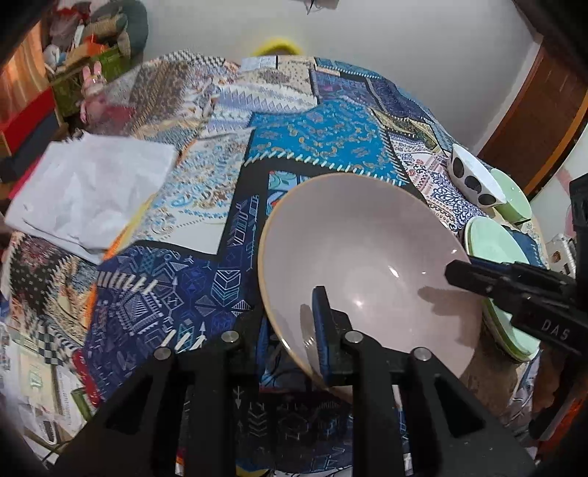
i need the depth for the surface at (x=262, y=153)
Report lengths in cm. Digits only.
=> 24.8
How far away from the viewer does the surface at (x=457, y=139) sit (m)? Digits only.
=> 1.667
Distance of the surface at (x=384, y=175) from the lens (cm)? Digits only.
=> 27.6
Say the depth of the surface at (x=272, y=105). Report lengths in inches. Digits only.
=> 17.4
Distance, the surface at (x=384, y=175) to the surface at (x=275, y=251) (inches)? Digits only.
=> 8.9
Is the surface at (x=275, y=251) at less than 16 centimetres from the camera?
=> Yes
